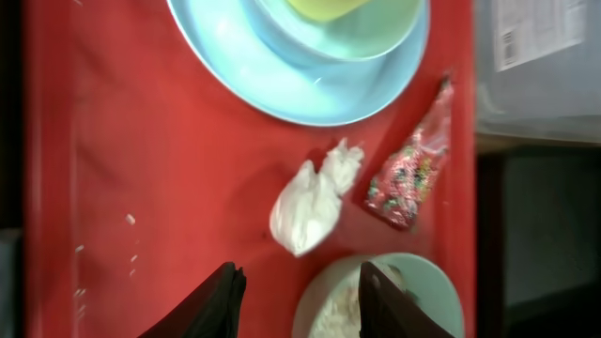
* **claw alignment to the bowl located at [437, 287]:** 8.8 centimetres right, 8.2 centimetres down
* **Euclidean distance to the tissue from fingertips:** 8.6 centimetres
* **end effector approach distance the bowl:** 7.1 centimetres
